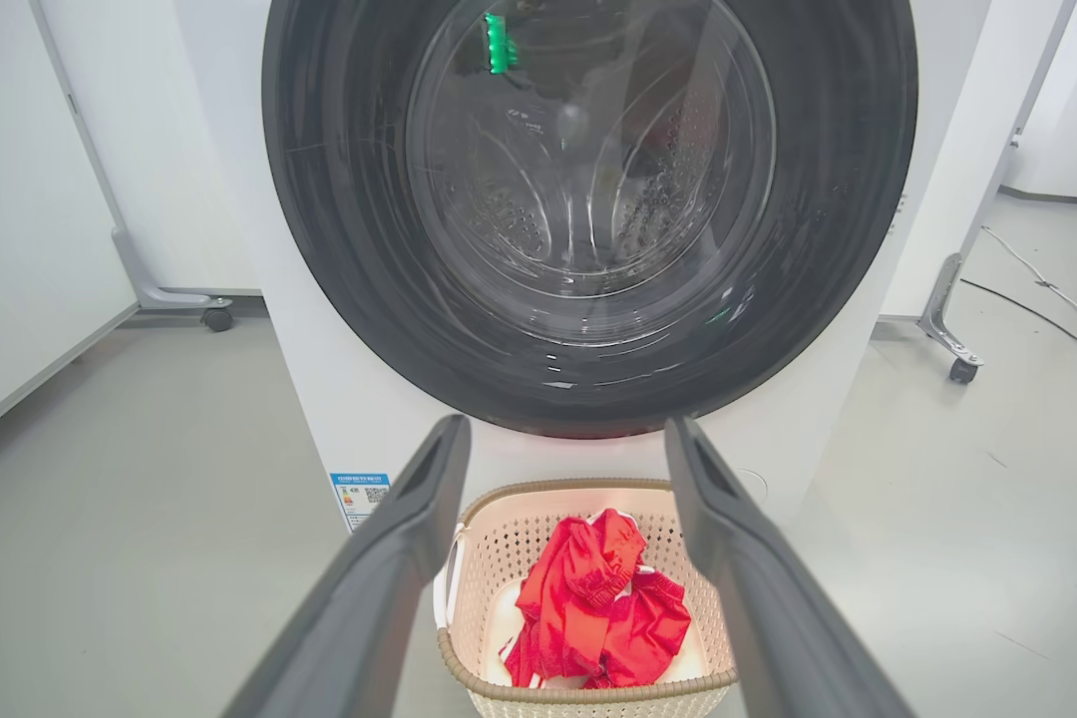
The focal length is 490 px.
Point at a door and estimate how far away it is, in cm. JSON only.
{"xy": [588, 199], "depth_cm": 42.8}
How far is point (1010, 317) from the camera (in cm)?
129.5
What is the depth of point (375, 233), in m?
0.38
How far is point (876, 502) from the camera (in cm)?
71.5
